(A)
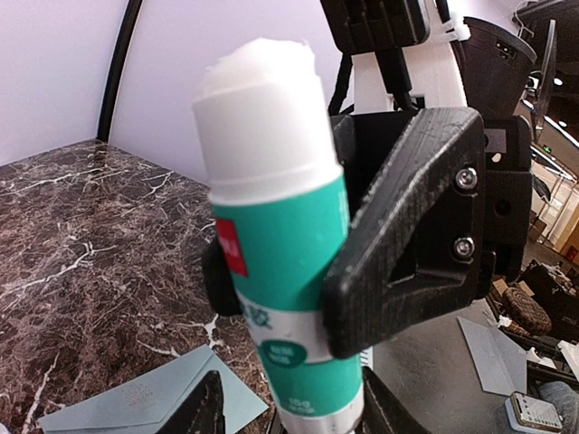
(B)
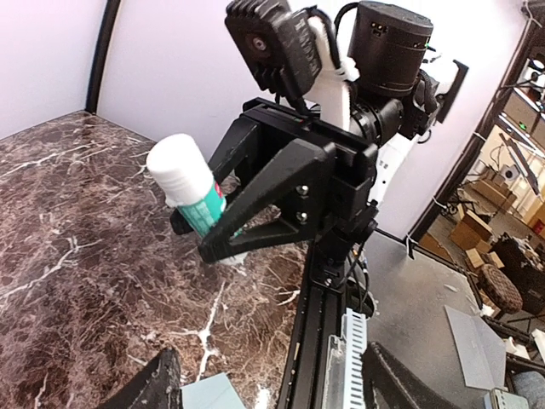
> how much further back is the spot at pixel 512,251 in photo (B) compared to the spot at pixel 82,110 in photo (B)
175.0 cm
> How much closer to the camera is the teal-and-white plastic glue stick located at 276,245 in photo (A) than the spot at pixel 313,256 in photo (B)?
49.6 cm
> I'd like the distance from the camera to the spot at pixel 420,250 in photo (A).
9.2 cm
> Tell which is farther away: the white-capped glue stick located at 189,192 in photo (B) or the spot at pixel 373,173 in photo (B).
the spot at pixel 373,173 in photo (B)
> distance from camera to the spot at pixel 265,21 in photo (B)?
10.5 cm
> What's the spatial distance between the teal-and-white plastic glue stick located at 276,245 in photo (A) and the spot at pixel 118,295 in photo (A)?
40.1 cm
